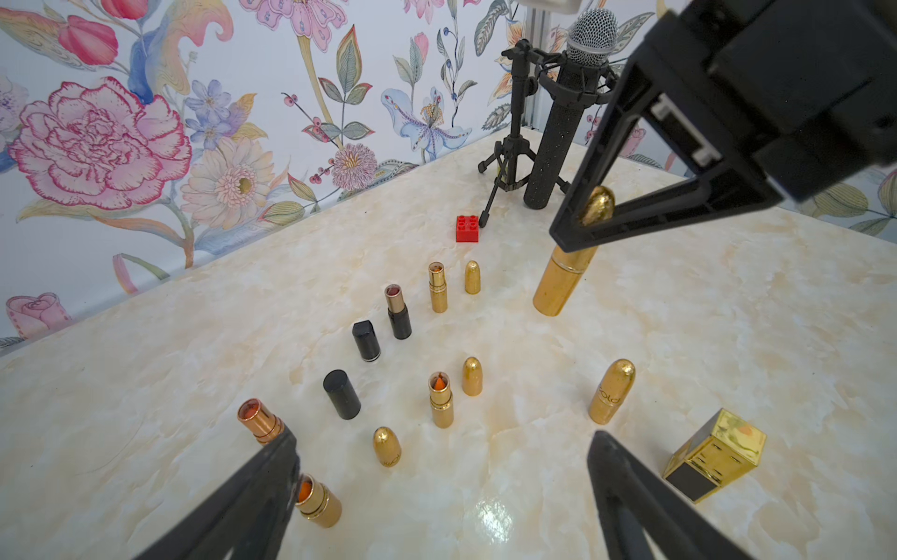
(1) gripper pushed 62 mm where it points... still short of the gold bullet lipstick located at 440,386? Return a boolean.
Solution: True
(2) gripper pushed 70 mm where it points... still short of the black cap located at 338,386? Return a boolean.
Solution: True
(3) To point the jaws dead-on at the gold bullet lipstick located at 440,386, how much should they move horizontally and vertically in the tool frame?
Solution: Go 3 mm left and 96 mm down.
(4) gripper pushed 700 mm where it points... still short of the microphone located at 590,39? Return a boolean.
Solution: False
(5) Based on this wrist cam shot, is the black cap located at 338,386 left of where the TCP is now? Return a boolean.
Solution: True
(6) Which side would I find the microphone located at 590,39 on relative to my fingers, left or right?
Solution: For the microphone located at 590,39, it's right.
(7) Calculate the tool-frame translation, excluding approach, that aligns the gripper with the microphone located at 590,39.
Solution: It's 153 mm right and 143 mm up.
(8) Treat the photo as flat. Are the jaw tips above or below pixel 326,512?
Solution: The jaw tips appear above pixel 326,512 in the photo.
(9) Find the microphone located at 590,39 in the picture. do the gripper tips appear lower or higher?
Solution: In the picture, the gripper tips appear lower than the microphone located at 590,39.
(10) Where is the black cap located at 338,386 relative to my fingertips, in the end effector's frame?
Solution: Shift 87 mm left, 106 mm down and 128 mm forward.
